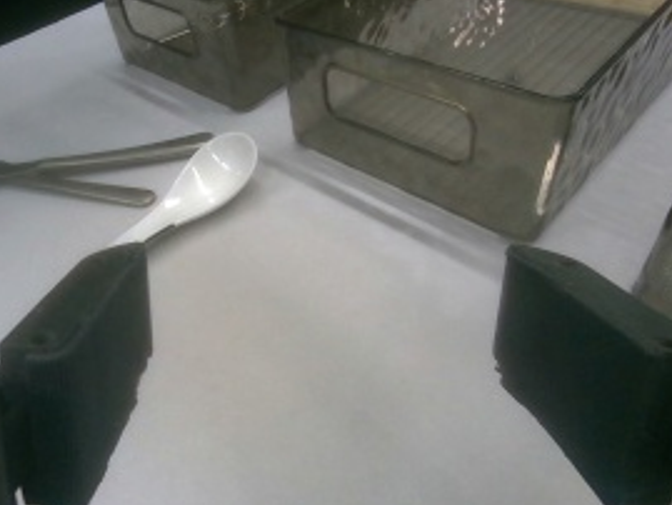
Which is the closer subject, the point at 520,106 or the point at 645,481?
the point at 645,481

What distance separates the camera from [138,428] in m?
0.202

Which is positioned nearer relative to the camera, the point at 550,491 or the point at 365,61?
the point at 550,491

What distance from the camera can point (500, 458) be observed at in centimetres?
19.3

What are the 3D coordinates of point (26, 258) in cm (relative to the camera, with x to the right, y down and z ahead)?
(-16.4, 0.3, 27.0)

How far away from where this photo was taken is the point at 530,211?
0.806ft

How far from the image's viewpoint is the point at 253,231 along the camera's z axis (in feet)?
0.903

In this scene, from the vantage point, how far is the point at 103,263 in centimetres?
8.5

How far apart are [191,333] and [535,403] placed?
168 millimetres

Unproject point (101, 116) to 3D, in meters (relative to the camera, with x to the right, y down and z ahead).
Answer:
(-0.165, -0.096, 0.362)

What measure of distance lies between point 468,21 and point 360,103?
0.198m

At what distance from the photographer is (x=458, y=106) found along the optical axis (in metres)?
0.230

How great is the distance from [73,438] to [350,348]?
6.51 inches

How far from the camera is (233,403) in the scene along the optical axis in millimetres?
209

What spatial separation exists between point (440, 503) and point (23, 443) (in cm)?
15.1

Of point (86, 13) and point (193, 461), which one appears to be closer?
point (193, 461)

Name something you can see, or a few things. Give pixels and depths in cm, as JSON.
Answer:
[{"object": "spoon", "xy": [201, 176], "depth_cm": 29.2}]

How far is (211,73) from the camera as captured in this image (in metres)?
0.345
